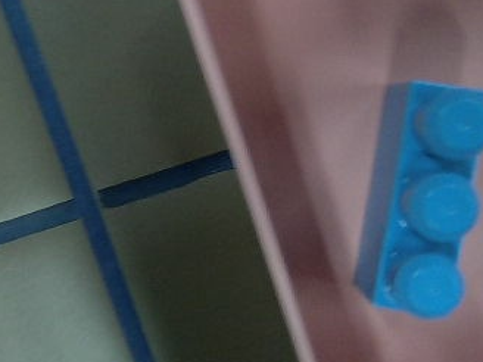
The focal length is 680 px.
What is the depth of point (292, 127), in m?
0.33
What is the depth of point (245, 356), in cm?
34.0
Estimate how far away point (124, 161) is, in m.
0.33
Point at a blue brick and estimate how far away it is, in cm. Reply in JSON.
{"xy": [435, 133], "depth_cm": 28.3}
